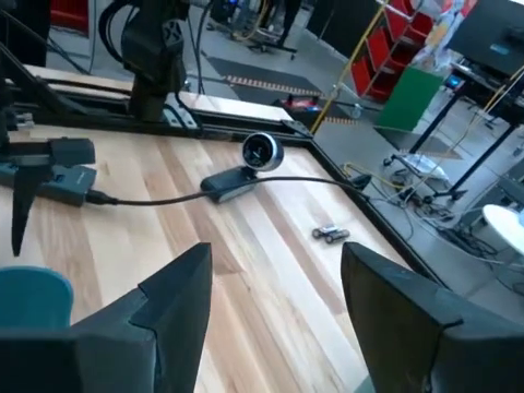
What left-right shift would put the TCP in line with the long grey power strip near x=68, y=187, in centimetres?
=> It comes to 21.1 centimetres left.
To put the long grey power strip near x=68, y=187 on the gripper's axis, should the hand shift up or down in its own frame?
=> Move the gripper down.
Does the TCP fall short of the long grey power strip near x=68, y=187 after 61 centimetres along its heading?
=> no
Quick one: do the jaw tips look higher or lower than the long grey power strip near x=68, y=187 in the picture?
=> The jaw tips are lower in the picture.
